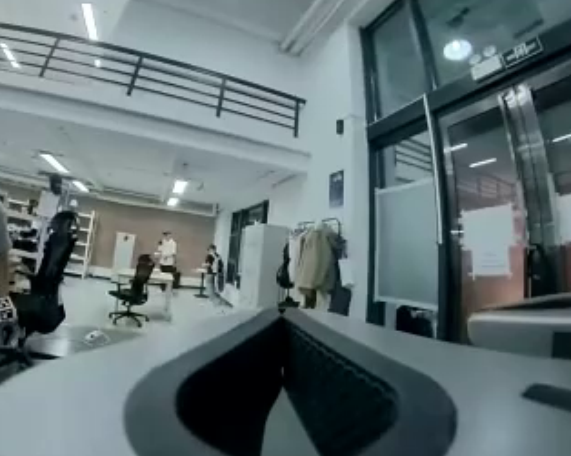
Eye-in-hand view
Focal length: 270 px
Measure the spot at (388,193) to the spot at (480,46), straight line.
[A] 1.9 m
[B] 1.0 m
A

What's the distance from my viewpoint to the spot at (502,211)?
[A] 0.6 m
[B] 1.1 m
[C] 1.9 m
[D] 3.2 m
C

Of the spot at (197,222) and the spot at (384,59), which lies nearer to the camera?
[A] the spot at (384,59)
[B] the spot at (197,222)
A

checking depth order, the spot at (251,287) or the spot at (480,46) nearer the camera?
[A] the spot at (480,46)
[B] the spot at (251,287)
A

camera to the spot at (388,193) distance pls
[A] 6.3 m
[B] 3.1 m
[C] 1.5 m
[D] 12.8 m
B

What's the camera's distance to the spot at (153,206)?
[A] 7.1 m
[B] 25.0 m
[C] 16.4 m
[D] 10.7 m
A

